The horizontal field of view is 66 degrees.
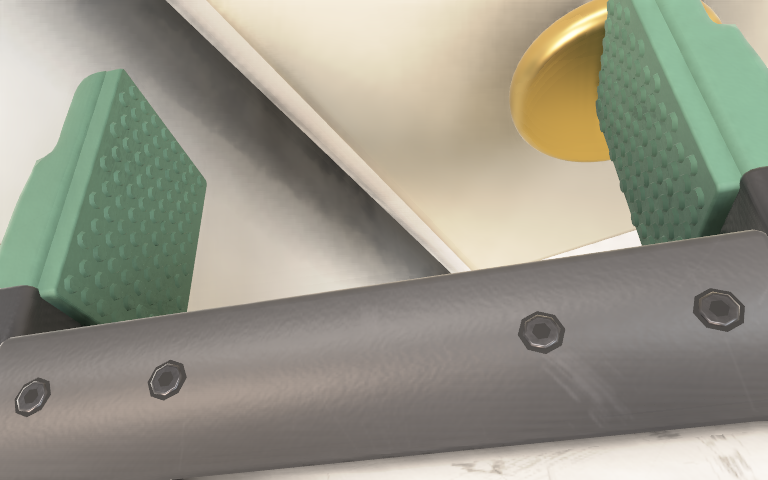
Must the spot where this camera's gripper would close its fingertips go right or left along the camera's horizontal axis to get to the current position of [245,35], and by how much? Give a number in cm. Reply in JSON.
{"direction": "left", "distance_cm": 3.3}

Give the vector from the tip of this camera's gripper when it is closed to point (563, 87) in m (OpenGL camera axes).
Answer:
(0.042, 0.002, -0.004)

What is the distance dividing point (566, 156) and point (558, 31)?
0.037 meters

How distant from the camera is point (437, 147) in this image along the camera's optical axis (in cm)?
18.7

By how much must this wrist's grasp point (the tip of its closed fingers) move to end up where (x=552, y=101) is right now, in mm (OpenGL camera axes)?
(40, -1, -8)

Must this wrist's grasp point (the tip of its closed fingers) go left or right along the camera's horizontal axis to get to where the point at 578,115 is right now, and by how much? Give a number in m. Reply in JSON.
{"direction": "right", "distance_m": 0.048}

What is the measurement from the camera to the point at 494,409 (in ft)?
0.196

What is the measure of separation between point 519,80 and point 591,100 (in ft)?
0.058

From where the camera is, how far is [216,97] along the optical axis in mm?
267

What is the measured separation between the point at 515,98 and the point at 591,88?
1.7cm

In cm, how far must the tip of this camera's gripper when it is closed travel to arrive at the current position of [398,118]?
4.9

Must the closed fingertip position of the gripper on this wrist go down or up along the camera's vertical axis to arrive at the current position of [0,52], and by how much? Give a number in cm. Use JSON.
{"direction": "up", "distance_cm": 2.5}

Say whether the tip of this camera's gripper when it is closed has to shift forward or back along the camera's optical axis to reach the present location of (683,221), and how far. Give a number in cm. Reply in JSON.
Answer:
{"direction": "back", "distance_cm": 3.7}

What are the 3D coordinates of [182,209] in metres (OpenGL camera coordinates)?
(-0.045, 0.007, -0.133)

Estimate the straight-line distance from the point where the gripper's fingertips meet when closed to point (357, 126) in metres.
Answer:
0.051

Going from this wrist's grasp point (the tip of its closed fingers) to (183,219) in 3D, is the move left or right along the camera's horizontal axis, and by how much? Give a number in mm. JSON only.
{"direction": "left", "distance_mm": 43}

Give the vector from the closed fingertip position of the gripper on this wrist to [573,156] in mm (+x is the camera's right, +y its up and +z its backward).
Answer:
(50, -11, -23)

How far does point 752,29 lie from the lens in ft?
0.506

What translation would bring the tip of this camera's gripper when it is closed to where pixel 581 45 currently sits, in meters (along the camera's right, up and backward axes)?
(0.043, 0.008, 0.005)

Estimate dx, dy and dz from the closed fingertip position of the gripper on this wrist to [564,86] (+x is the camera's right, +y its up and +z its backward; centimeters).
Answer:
(4.2, 0.2, -0.4)
